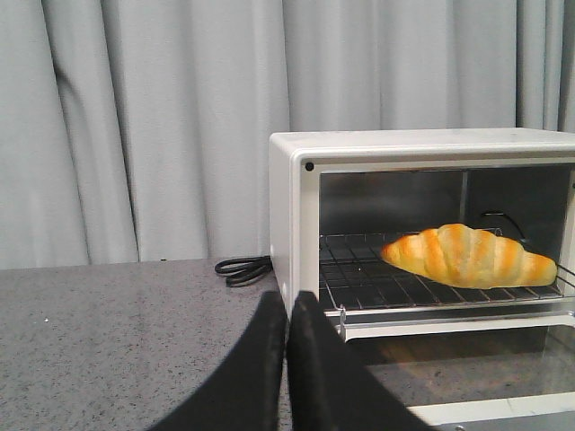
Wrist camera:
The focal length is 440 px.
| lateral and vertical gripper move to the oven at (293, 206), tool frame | right 0.9 centimetres, down 7.5 centimetres |
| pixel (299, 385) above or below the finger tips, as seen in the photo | below |
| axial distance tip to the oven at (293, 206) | 27.2 centimetres |
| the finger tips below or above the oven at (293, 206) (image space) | below |
